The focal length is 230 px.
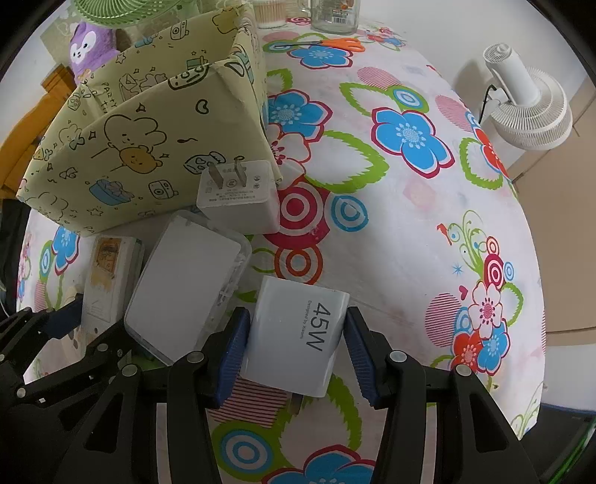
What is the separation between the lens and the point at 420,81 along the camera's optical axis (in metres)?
0.20

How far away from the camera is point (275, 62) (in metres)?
0.21

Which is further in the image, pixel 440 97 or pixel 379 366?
pixel 440 97

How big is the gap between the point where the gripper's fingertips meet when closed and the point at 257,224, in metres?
0.06

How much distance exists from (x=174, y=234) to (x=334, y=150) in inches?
5.19

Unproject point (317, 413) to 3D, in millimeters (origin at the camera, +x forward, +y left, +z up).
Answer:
(119, -13, -99)

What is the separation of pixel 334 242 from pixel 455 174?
0.13m

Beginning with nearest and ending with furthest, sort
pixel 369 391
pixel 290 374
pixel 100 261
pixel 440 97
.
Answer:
pixel 369 391
pixel 290 374
pixel 100 261
pixel 440 97

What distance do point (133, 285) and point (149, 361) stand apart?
0.188ft

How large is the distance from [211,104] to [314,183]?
97 mm

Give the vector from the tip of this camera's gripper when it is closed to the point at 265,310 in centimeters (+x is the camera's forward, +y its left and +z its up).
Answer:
(-2.2, 1.6, 1.0)

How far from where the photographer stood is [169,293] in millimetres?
113

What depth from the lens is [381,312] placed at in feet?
0.44

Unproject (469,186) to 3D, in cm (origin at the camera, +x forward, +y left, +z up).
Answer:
(15.5, -15.4, 6.1)

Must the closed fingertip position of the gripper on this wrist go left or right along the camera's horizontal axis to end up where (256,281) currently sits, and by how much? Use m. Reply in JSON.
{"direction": "left", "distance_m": 0.026}

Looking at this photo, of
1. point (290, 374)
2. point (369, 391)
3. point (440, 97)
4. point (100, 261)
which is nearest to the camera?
point (369, 391)

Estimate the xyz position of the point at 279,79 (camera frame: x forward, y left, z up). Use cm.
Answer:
(19.8, 1.8, 19.3)

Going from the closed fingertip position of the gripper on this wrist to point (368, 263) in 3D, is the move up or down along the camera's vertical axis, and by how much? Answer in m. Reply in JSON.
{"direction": "up", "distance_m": 0.031}

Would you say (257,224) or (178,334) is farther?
(257,224)

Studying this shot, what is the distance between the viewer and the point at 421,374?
2.39 inches

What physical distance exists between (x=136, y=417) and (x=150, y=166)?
11.8cm

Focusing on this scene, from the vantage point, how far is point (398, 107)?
18.1 cm

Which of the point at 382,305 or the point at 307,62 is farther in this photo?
the point at 307,62

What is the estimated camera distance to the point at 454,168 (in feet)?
0.52

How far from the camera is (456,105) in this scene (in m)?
0.19

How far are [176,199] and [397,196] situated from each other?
158 mm

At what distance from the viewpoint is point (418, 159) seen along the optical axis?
0.16m
